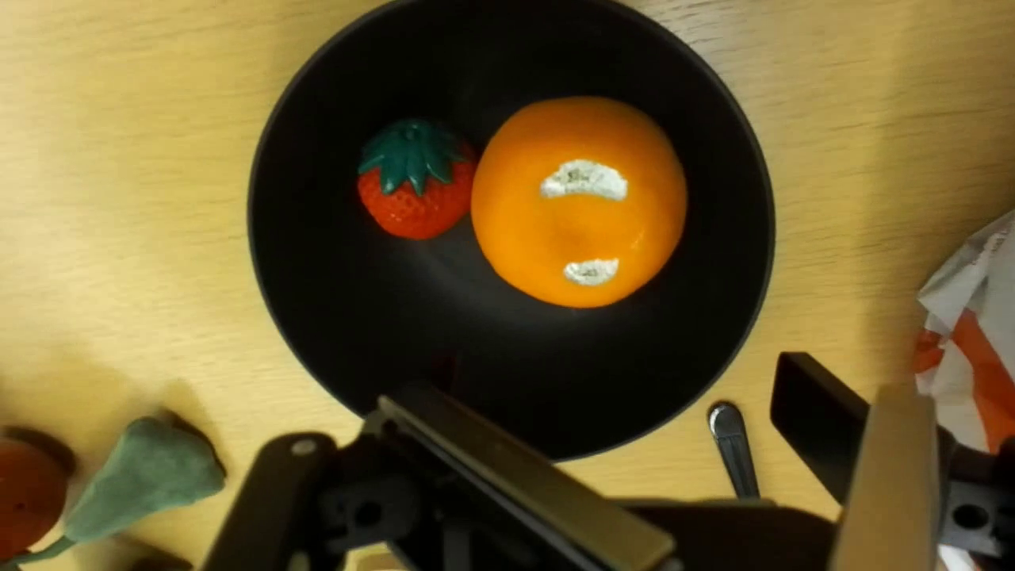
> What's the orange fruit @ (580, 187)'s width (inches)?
2.8
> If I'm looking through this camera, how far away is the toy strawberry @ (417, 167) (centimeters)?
20.8
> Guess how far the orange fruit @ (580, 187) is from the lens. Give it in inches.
7.1
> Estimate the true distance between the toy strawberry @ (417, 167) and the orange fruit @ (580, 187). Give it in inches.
2.5
